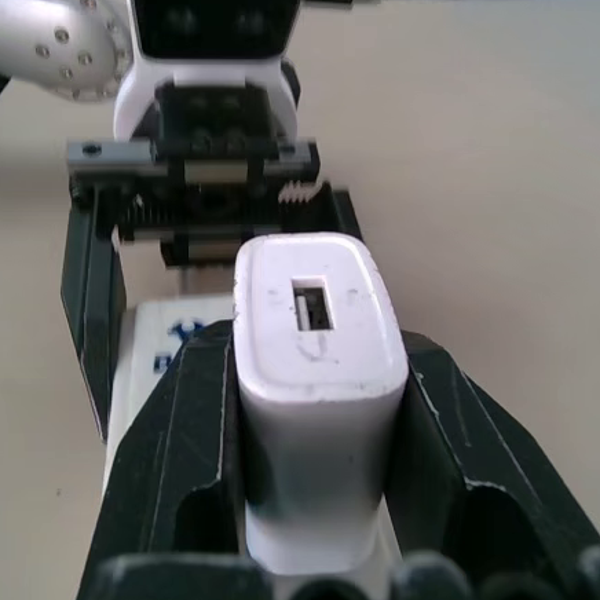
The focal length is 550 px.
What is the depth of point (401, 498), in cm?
7.5
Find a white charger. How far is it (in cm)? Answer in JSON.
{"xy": [319, 358], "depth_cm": 7.2}
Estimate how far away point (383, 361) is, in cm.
7.2
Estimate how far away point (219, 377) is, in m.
0.075
